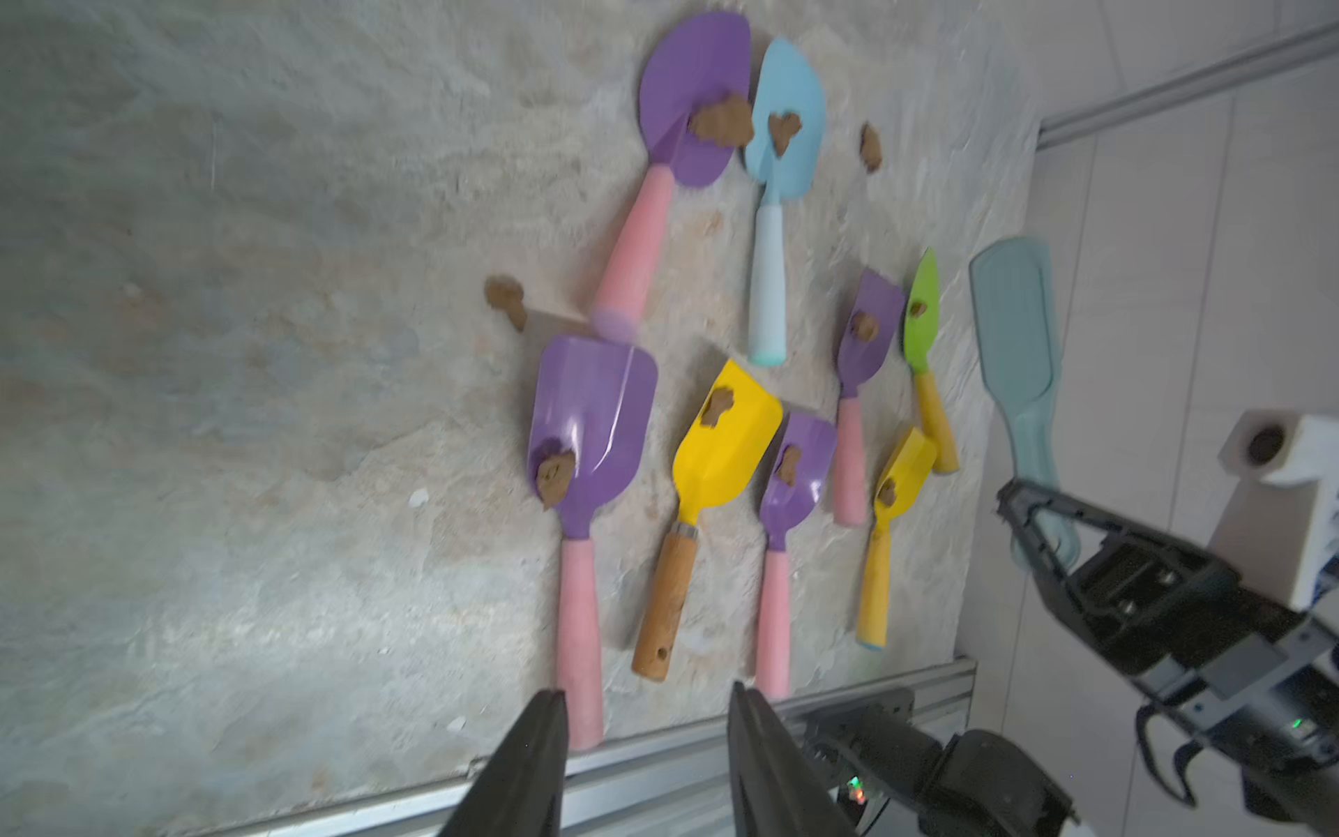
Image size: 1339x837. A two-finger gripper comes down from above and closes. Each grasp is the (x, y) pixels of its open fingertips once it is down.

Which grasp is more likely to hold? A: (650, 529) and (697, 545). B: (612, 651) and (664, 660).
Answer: A

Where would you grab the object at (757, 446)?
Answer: [[662, 439], [738, 505]]

